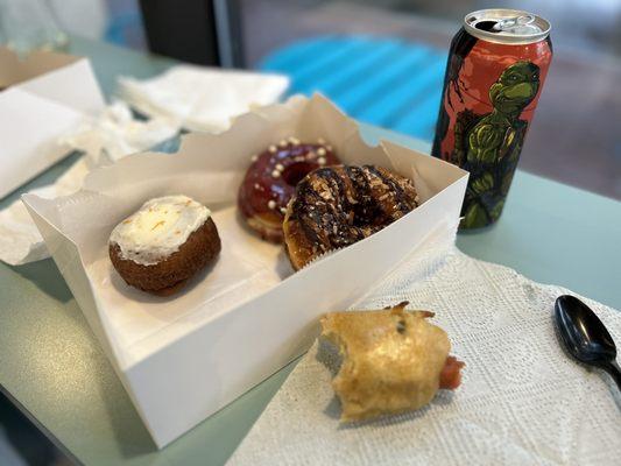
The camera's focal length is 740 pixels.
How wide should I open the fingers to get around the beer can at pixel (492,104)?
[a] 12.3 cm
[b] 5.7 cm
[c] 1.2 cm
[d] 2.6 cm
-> b
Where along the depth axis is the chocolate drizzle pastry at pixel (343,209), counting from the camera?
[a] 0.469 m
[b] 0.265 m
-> a
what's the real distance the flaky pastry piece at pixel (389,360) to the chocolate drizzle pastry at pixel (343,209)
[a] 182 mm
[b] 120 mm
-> b
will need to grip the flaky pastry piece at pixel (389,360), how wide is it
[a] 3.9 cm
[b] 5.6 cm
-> b
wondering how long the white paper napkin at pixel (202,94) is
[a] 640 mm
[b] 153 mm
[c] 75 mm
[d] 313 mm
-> b
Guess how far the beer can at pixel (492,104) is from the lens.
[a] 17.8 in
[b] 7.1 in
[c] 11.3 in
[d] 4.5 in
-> a
